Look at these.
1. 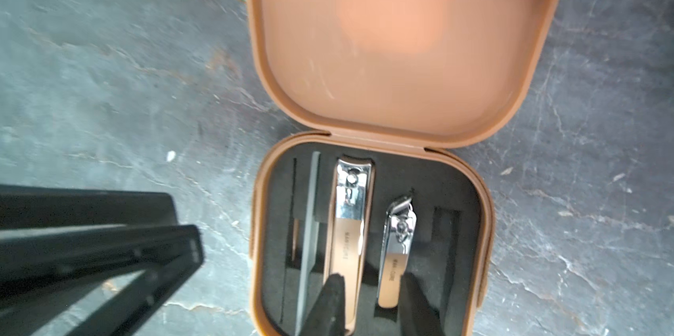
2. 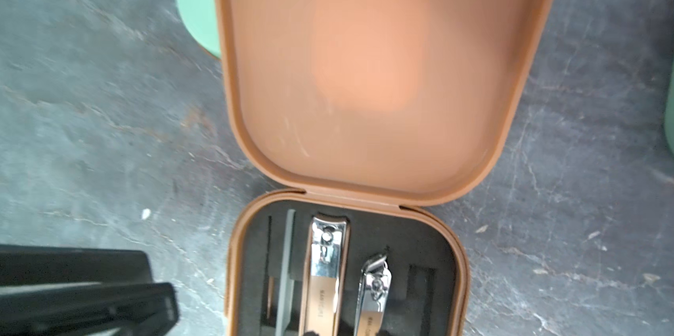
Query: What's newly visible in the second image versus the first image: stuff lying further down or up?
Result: up
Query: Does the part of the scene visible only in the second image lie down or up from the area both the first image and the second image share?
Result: up
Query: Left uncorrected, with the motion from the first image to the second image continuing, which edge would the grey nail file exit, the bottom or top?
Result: bottom
